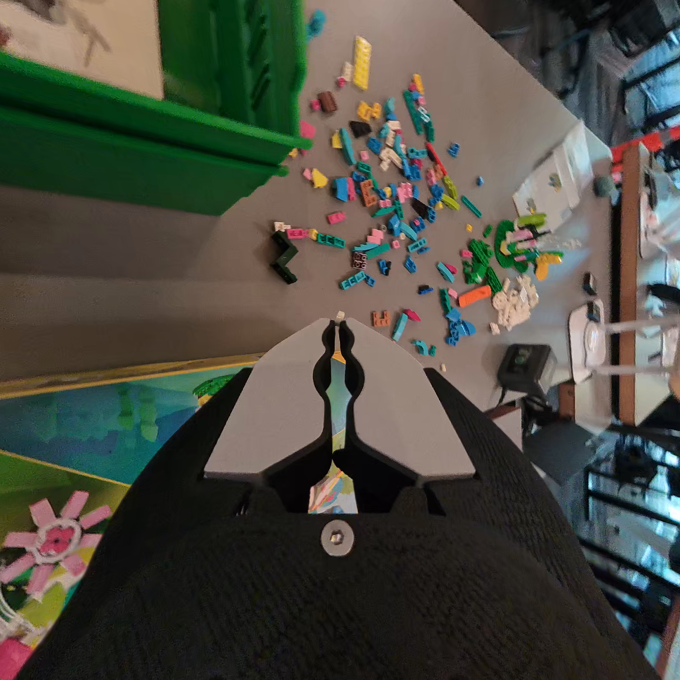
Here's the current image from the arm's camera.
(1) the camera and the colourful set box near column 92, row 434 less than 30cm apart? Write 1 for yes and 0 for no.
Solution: 1
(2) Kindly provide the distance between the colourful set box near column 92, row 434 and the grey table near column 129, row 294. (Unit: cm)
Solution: 10.0cm
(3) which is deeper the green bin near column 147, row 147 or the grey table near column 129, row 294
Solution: The grey table
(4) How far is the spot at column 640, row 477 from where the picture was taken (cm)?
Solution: 325.9cm
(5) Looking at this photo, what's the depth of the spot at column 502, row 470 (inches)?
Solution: 2.6in
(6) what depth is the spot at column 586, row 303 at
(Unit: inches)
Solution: 27.1in
